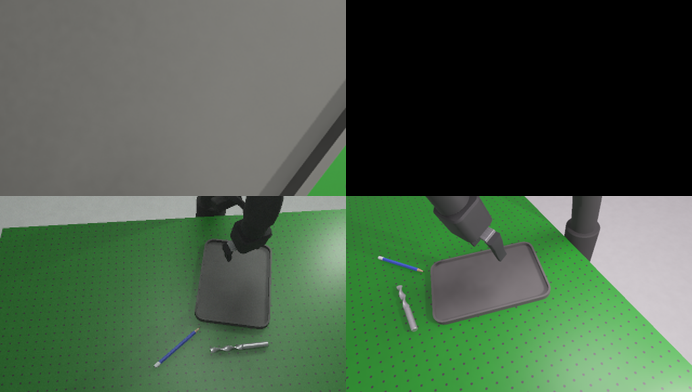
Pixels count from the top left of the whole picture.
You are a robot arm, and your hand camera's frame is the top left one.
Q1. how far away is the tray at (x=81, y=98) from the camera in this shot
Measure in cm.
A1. 20.3

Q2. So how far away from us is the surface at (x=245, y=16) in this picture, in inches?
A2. 8.3

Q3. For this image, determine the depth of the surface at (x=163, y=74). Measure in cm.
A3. 20.8

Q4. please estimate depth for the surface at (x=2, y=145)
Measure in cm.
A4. 20.1

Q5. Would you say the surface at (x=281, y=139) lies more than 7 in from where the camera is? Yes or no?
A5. yes

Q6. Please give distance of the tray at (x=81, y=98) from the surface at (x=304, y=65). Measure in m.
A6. 0.088

